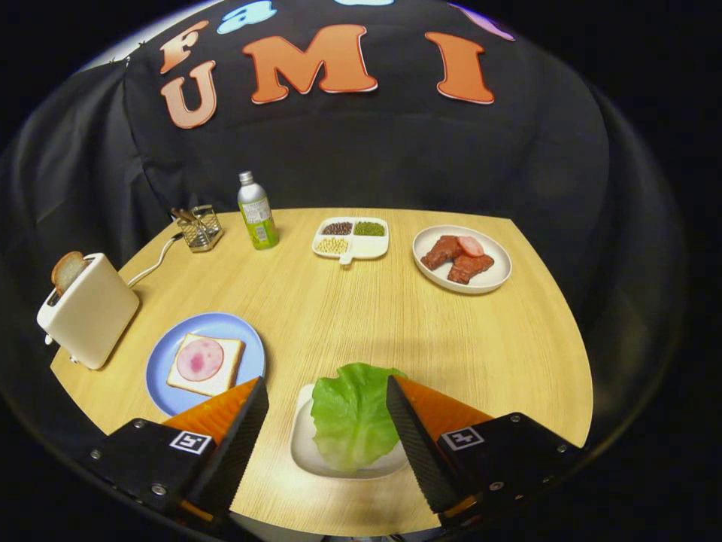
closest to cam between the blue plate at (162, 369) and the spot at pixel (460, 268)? blue plate at (162, 369)
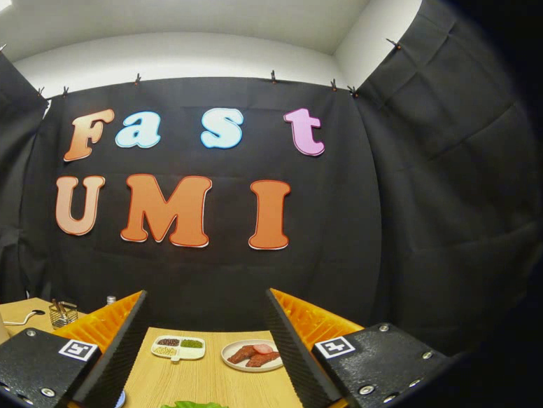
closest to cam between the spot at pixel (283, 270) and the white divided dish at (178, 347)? white divided dish at (178, 347)
